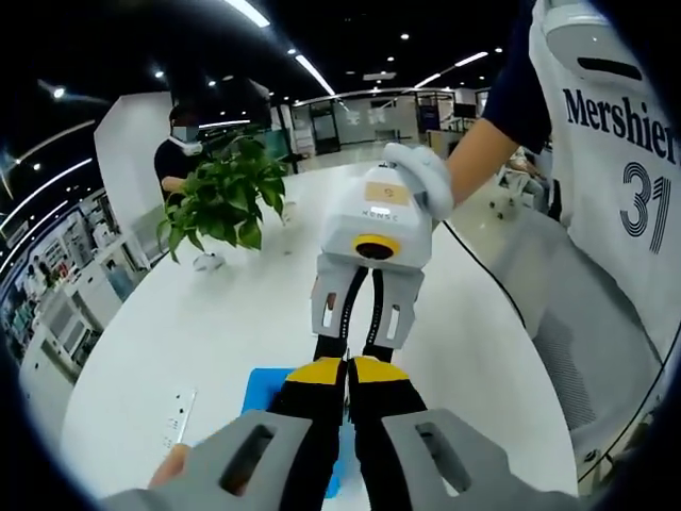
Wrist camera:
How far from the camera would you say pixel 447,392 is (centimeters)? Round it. 24 centimeters.
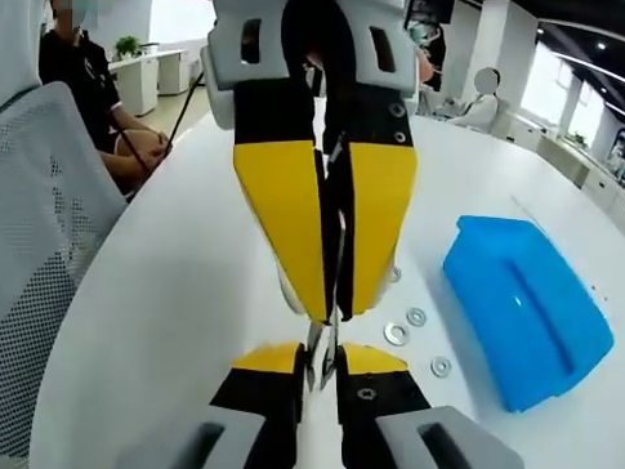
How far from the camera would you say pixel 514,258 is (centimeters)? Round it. 24 centimeters.
